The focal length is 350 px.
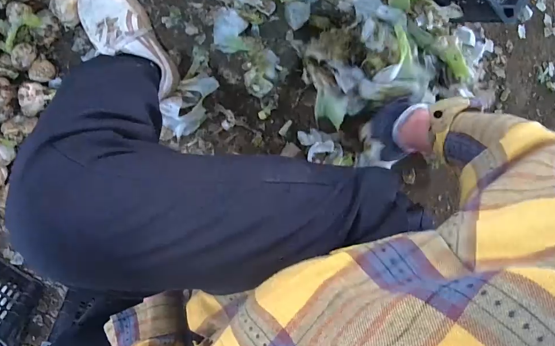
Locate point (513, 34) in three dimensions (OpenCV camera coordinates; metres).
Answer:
(0.569, -0.313, 0.645)

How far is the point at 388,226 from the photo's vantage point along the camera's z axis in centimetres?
34.2

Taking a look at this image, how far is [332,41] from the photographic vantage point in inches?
22.18

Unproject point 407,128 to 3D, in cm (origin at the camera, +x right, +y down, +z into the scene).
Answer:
(17.3, -5.7, 43.9)

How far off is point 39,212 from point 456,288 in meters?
0.243

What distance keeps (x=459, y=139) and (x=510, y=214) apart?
7.33 inches

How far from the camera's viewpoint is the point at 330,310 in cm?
20.8

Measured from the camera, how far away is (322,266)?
237 millimetres

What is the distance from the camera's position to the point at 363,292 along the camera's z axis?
0.205m

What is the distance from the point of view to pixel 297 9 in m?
0.564

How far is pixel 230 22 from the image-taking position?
52.8cm

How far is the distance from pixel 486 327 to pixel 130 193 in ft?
0.714

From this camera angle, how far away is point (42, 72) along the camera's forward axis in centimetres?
51.8

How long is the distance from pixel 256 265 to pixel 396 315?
0.425 feet

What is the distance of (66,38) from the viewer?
54.0 centimetres

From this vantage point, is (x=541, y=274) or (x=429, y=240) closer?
(x=541, y=274)

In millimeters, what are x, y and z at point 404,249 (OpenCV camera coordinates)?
(85, 51, 220)

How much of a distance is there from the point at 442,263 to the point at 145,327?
13.07 inches

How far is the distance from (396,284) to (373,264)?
0.079 feet
